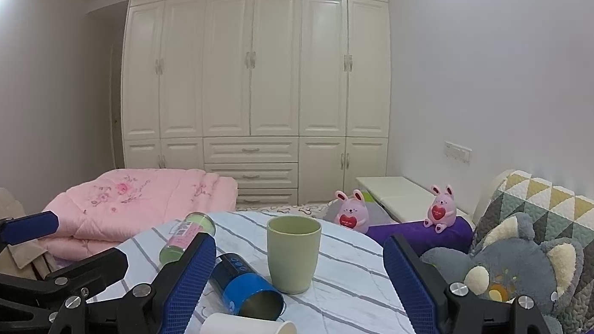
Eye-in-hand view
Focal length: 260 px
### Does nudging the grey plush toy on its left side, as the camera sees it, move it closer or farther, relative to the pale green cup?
Farther

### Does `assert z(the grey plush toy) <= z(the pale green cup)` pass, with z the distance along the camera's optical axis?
No

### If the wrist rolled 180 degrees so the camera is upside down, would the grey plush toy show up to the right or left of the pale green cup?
Left

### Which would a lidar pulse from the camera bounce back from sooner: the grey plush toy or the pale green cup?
The pale green cup

